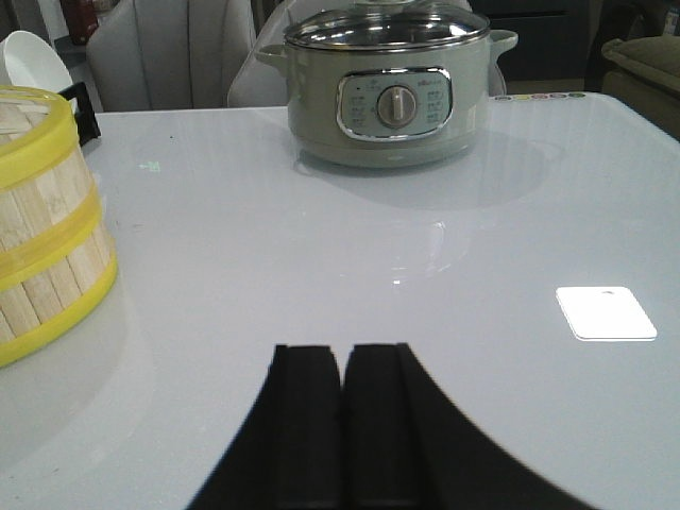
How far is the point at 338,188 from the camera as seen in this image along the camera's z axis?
57.9cm

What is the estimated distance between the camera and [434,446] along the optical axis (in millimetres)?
83

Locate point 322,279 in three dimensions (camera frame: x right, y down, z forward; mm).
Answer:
(-11, 31, 430)

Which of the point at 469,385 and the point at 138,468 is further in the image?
the point at 469,385

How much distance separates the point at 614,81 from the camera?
1.55 meters

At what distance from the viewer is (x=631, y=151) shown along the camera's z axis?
625mm

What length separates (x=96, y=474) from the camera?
0.29 metres

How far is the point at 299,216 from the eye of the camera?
1.730ft

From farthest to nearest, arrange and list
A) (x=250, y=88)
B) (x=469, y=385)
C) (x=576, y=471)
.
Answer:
1. (x=250, y=88)
2. (x=469, y=385)
3. (x=576, y=471)

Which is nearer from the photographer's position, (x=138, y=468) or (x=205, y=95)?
(x=138, y=468)

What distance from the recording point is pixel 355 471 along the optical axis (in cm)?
8.4

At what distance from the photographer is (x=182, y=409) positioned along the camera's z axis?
0.32 meters

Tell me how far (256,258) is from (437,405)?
37.9 centimetres

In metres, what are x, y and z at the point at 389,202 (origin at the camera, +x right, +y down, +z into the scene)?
(0.055, -0.042, 0.544)

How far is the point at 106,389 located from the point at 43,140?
0.17 metres

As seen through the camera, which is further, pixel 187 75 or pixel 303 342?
pixel 187 75

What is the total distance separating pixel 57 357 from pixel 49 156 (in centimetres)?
13.9

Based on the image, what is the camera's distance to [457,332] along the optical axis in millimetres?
367

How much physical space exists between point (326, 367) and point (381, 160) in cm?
48.6

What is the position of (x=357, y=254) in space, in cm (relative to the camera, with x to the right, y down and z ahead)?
(1.9, 1.0, 46.0)

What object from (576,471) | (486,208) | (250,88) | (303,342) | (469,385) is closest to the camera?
(576,471)

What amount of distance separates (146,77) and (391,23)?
42.11 inches

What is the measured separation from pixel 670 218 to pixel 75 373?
20.18 inches
